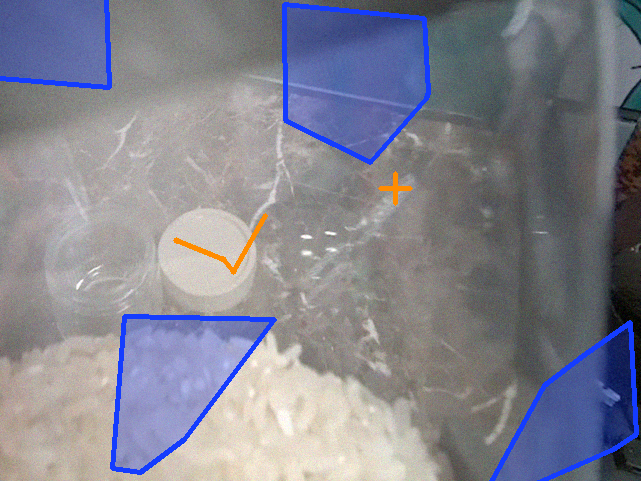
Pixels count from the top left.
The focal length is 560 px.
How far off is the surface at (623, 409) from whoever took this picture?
approximately 42.3 cm
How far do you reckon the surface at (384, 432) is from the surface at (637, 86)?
approximately 66.2 cm
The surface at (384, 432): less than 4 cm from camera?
no
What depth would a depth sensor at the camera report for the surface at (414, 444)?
approximately 8.1 cm
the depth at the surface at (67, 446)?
approximately 6.2 cm
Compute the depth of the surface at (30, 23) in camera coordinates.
approximately 2.2 cm
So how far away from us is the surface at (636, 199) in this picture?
approximately 36.9 cm
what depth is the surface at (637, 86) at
approximately 63.9 cm
